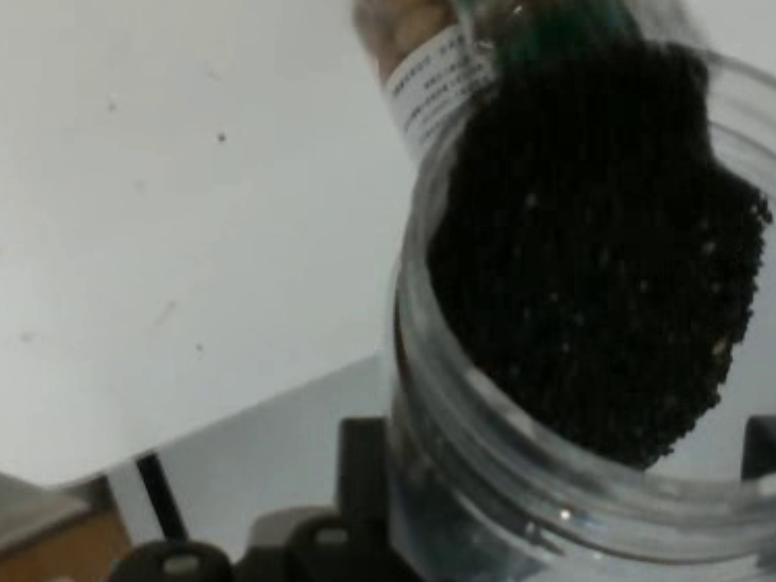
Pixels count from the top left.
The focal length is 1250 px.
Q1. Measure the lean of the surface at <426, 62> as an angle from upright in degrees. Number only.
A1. 1

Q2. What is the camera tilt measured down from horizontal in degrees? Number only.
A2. 16

